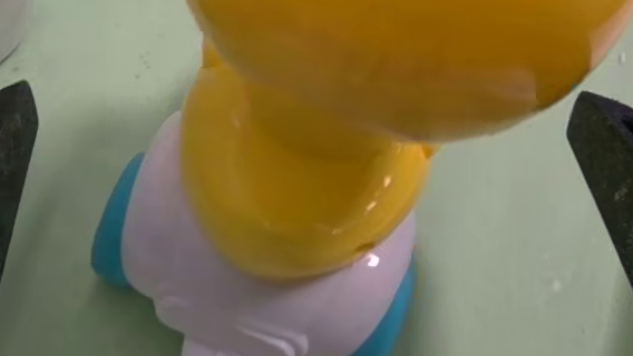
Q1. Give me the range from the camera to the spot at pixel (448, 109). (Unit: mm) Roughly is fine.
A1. 67

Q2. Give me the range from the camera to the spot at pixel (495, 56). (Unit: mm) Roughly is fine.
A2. 61

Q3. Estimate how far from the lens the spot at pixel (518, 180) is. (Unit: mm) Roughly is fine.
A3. 173

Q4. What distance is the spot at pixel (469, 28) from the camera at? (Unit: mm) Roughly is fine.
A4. 59

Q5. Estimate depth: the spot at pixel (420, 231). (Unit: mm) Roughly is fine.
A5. 163

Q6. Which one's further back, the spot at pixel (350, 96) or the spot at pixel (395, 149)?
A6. spot at pixel (395, 149)

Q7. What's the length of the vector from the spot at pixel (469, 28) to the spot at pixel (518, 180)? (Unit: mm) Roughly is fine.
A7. 120

